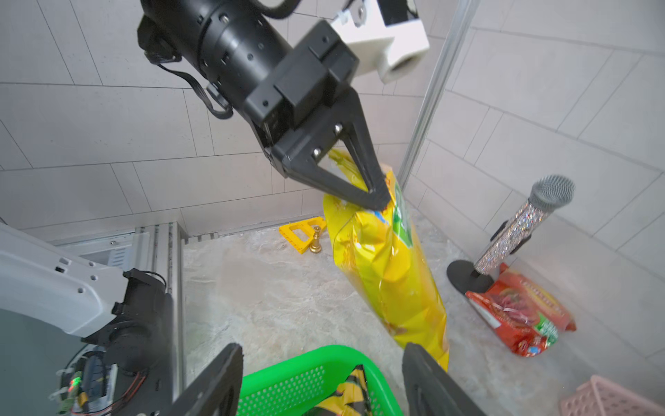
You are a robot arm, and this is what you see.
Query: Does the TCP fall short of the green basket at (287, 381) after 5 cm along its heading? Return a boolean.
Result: True
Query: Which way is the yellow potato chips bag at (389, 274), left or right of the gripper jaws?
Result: right
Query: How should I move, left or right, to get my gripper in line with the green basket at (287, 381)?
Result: left
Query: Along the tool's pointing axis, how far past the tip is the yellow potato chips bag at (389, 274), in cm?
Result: 8.1
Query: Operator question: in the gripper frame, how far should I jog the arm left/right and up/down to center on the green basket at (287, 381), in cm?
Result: left: 4.9 and down: 23.3
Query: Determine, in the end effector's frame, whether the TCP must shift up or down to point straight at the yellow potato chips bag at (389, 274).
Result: down
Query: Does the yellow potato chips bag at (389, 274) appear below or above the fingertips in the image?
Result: Above
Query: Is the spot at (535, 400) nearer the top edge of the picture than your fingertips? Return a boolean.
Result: False
